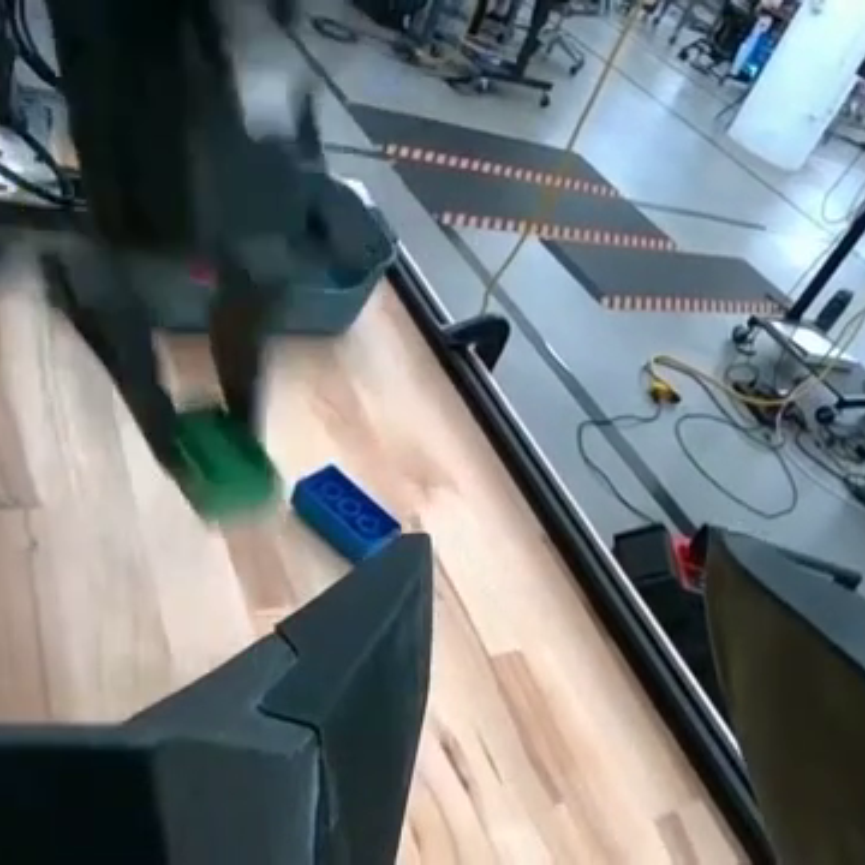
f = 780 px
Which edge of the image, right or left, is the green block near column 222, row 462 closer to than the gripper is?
Left
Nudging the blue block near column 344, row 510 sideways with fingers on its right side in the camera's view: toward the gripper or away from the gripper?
Away from the gripper
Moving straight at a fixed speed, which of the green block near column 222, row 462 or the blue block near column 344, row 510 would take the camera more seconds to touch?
The blue block
